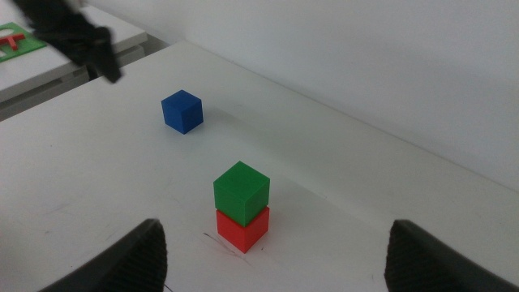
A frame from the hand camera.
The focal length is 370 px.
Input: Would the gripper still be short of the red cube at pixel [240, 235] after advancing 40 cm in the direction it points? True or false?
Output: false
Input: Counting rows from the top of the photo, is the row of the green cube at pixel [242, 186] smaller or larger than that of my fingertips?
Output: The row number is smaller for the green cube at pixel [242, 186].
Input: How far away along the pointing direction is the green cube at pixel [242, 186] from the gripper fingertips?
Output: The green cube at pixel [242, 186] is 29.7 cm ahead.
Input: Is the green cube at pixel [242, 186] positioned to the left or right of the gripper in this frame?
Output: Looks like left.
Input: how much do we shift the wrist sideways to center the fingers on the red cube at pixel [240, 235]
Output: It comes to 3.3 cm left.
